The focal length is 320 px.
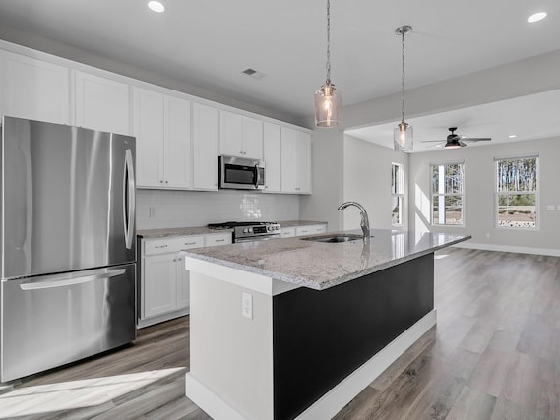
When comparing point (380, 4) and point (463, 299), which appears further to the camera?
point (463, 299)

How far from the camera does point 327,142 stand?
17.7 ft

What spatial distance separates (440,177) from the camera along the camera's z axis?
8745 millimetres

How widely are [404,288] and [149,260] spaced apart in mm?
2351

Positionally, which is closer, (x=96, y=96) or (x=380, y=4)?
(x=380, y=4)

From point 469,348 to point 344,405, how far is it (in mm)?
1372

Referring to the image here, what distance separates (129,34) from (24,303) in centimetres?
240

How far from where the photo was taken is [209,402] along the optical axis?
186 centimetres

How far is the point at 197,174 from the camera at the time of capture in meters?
3.82

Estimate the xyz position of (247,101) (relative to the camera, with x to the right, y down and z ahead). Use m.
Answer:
(-0.49, -1.62, 4.86)

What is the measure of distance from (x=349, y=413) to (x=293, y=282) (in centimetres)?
109

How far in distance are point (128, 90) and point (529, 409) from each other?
13.1ft

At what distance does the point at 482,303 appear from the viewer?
3774 millimetres

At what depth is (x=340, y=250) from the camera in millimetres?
2053

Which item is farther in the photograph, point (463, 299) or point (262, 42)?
point (463, 299)

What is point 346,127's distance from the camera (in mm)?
5163

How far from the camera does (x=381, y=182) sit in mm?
7142

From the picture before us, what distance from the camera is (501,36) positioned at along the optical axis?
303 cm

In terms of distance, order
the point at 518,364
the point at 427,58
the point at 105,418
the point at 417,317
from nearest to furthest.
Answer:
the point at 105,418
the point at 518,364
the point at 417,317
the point at 427,58

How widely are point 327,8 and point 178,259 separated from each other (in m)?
2.66

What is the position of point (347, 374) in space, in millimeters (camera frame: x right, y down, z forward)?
(423, 1023, 2012)

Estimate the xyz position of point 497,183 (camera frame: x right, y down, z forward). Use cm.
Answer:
(528, -64, 783)

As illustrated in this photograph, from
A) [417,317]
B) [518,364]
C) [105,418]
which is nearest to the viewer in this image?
[105,418]
